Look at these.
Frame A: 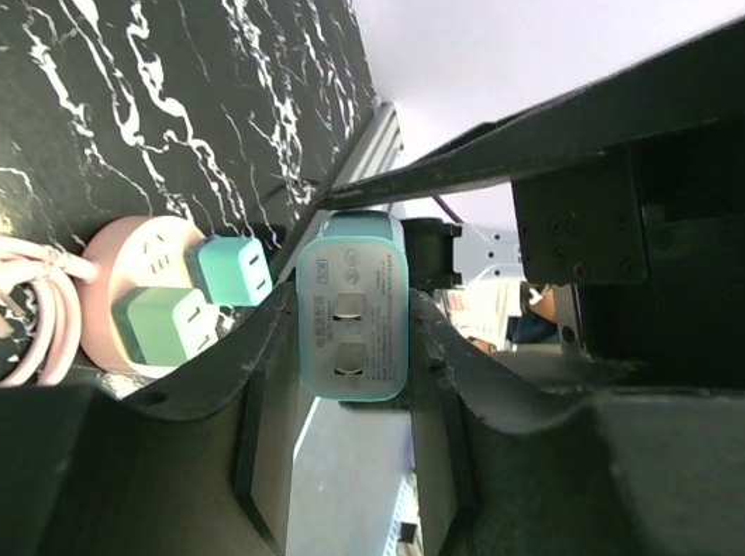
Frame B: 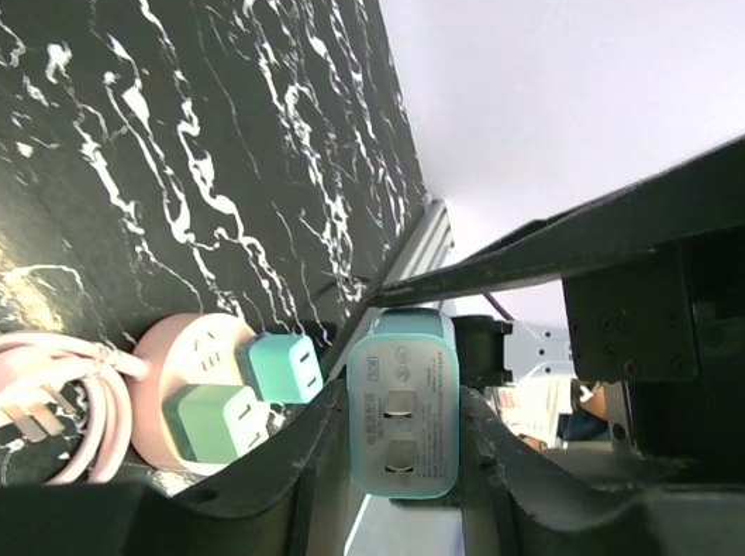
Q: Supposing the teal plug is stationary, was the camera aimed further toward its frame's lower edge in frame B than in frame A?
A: no
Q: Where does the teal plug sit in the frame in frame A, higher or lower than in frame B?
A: higher
